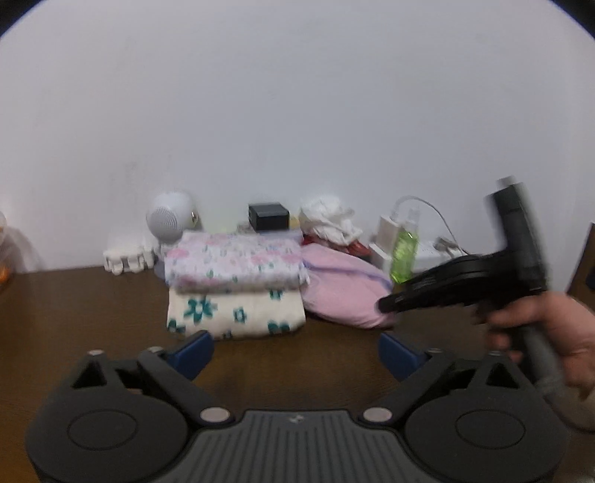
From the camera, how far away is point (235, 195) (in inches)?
17.43

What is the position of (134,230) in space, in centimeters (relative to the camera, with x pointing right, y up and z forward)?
(-29.0, 6.7, 43.1)

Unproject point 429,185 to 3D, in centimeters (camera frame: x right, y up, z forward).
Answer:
(26.4, 16.6, 49.3)

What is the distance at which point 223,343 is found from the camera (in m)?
0.291

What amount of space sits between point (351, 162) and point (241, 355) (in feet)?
1.175

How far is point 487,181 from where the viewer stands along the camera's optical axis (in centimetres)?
51.1

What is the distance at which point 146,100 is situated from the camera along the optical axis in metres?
0.338

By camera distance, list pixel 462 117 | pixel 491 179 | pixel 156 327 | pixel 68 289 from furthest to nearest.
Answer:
pixel 491 179 > pixel 462 117 > pixel 68 289 > pixel 156 327

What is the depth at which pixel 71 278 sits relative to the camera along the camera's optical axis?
0.382m

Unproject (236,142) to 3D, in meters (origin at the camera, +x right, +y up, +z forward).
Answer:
(-0.096, 0.201, 0.404)

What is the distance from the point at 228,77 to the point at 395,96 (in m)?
0.287

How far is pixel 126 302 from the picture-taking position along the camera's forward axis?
0.341m

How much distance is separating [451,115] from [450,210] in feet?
0.670

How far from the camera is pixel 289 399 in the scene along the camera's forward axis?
0.760 ft

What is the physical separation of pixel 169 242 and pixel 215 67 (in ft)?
0.960

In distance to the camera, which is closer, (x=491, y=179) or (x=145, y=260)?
(x=145, y=260)

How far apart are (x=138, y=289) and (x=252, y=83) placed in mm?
365

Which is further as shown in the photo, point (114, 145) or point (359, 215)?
point (359, 215)

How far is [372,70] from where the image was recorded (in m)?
0.377

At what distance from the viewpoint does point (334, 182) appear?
462 millimetres

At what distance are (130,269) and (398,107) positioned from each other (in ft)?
1.805

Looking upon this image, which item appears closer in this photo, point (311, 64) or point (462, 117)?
point (311, 64)

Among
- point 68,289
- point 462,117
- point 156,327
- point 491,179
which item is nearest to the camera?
point 156,327
